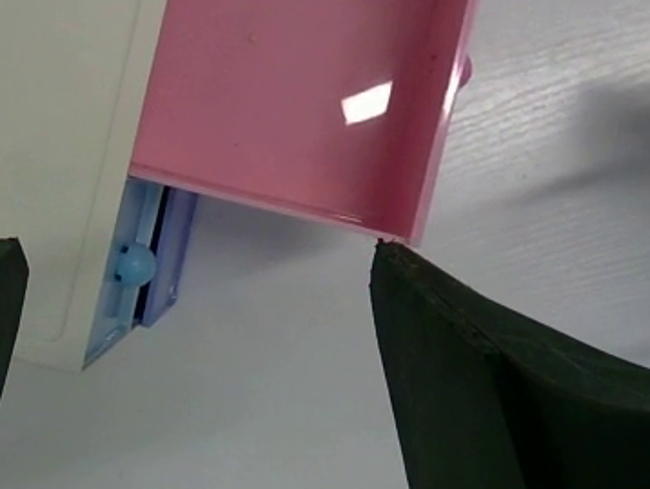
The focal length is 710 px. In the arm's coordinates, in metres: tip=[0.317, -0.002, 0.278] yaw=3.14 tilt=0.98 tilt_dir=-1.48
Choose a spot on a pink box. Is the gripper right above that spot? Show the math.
Pink box: pixel (325, 39)
Spot straight below the gripper: (271, 247)
Error right in the image ≈ 0.033 m
Error up in the image ≈ 0.096 m
Image right, in the arm's axes = (cos(yaw), sin(yaw)) = (cos(3.14), sin(3.14)) = (-1.000, 0.002)
Image up, in the arm's axes = (-sin(yaw), cos(yaw)) = (-0.002, -1.000)
Move = error right × image right + error up × image up = 0.033 × (-1.000, 0.002) + 0.096 × (-0.002, -1.000) = (-0.033, -0.096) m
Goal = tip + move = (0.317, -0.002) + (-0.033, -0.096) = (0.284, -0.098) m
Length of the move = √((-0.033)² + (-0.096)²) = 0.102 m
Lined up (within 0.02 m)? 0.102 ≥ 0.02, so no
